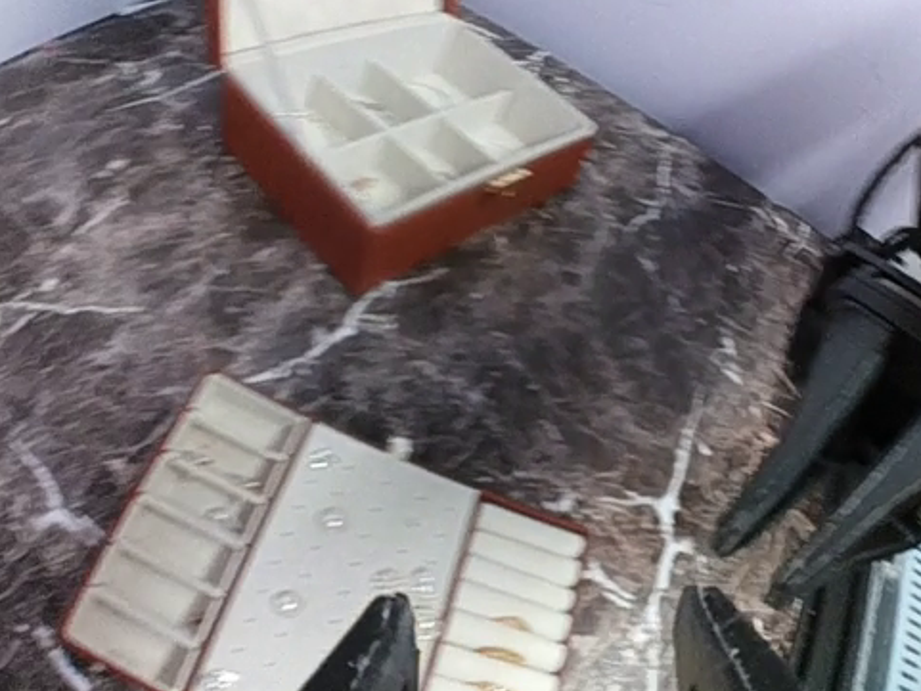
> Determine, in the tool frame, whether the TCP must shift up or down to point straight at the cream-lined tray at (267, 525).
Down
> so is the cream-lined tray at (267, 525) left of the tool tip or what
Yep
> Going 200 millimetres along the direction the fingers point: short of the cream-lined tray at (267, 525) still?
Nope
